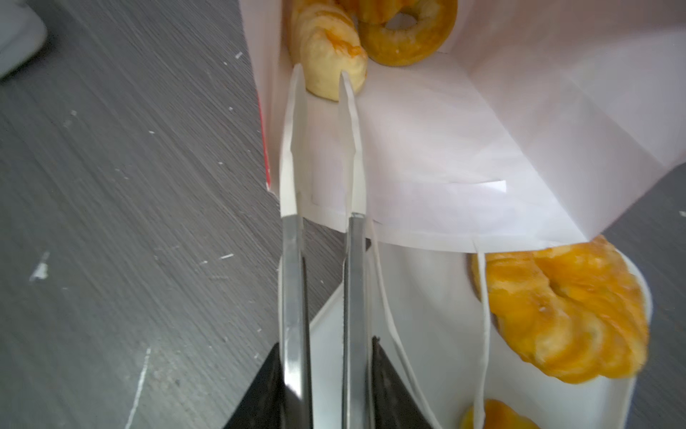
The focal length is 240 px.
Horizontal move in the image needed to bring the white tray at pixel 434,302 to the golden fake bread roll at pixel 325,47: left.
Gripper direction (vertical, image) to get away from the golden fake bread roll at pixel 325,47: down.
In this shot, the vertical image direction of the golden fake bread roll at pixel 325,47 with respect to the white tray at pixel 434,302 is up.
